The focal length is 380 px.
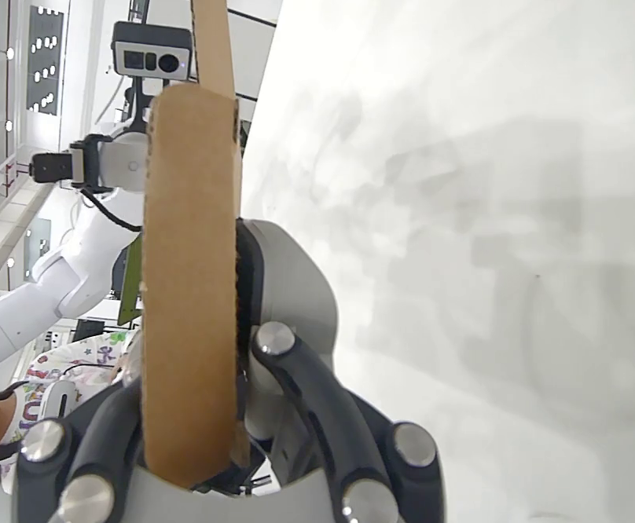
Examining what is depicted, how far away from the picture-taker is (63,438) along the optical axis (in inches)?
2.49

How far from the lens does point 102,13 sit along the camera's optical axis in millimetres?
4993

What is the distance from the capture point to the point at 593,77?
0.601ft

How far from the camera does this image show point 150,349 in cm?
7.1

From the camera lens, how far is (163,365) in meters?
0.072

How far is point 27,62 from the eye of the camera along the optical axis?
512.1 cm

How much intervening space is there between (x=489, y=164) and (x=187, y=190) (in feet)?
0.674

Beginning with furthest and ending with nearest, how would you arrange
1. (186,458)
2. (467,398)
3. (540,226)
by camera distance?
(467,398), (540,226), (186,458)

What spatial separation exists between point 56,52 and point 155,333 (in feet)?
24.556

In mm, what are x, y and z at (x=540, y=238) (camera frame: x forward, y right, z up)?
(204, 109, 12)

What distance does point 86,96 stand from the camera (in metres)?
5.387

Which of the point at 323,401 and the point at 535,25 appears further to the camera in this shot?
the point at 535,25

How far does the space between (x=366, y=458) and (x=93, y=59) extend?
23.186ft

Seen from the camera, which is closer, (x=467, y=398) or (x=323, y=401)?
(x=323, y=401)

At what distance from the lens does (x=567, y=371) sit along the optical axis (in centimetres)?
18.8

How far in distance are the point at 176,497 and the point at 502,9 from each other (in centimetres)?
28.5

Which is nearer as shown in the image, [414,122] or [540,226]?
[540,226]

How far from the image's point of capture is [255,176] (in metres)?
0.618

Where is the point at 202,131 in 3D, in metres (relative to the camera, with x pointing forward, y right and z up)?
(0.079, -0.026, 0.029)

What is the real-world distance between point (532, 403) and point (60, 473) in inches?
8.13

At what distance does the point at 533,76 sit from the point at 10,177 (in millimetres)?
7674

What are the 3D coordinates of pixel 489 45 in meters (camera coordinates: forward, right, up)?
(0.235, 0.103, 0.131)

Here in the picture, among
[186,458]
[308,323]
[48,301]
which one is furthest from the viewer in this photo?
[48,301]
